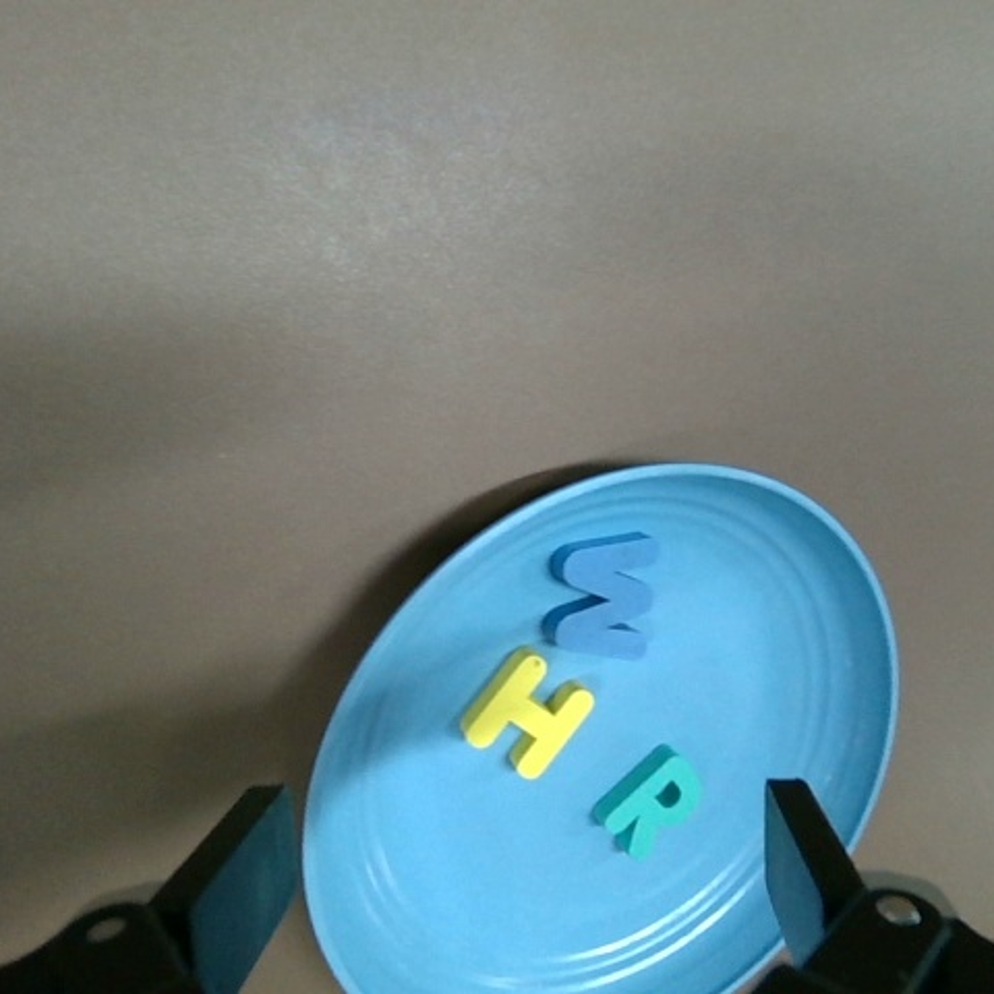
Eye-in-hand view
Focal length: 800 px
**Distance of the blue plate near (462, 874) from the gripper fingertips?**
0.100 m.

